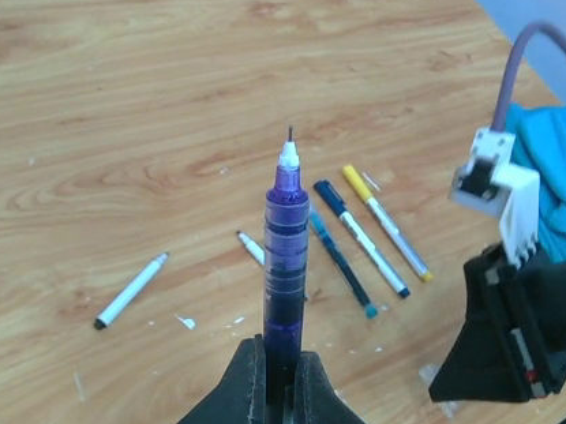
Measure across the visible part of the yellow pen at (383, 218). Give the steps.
Physical span ≈ 14.2 cm
Edge pixels: (344, 166), (429, 280)
Span in pixels = √((429 - 344)² + (280 - 166)²) = 142 px
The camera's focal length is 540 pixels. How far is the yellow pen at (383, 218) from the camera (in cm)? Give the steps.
Distance = focal length · physical span / span in pixels = 540 · 14.2 / 142 = 54.0 cm
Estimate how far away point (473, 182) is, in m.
0.34
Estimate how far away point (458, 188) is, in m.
0.34
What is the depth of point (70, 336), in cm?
39.1
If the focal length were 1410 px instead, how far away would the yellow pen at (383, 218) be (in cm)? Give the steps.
Distance = focal length · physical span / span in pixels = 1410 · 14.2 / 142 = 141.0 cm
